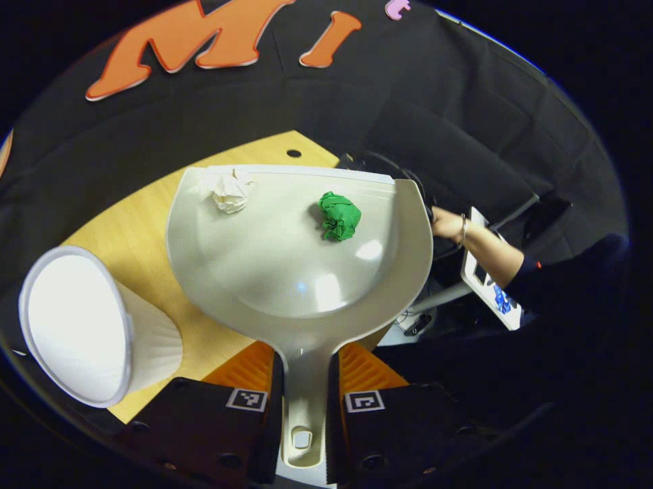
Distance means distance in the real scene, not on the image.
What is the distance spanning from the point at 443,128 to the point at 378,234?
2.606 ft

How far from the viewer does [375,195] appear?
0.188 metres

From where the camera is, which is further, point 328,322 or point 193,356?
point 193,356

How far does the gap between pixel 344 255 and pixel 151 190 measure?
628mm

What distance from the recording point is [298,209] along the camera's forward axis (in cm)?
17.5

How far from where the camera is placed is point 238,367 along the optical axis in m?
0.089

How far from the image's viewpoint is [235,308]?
0.138 metres

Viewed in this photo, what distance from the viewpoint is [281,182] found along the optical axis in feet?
0.569

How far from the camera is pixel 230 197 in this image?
15.7cm

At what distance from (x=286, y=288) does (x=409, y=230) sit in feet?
0.374

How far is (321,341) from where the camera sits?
123mm

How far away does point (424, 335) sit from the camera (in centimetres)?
126.7

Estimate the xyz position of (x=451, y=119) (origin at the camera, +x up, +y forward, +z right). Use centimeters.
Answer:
(52.7, 59.0, 48.8)

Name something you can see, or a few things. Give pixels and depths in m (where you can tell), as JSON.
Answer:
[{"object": "crumpled white paper ball", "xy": [231, 191], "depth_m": 0.156}, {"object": "grey dustpan", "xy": [289, 278], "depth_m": 0.163}, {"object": "wooden desk", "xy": [139, 224], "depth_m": 0.410}, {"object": "white ribbed garbage bin", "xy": [78, 322]}, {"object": "green paper ball", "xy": [339, 215], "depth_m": 0.167}]

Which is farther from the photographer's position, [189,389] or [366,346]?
[366,346]

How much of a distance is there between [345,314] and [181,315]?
396mm

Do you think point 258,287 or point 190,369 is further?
point 190,369

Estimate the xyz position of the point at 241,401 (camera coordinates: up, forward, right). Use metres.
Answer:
(-0.067, 0.056, -0.030)
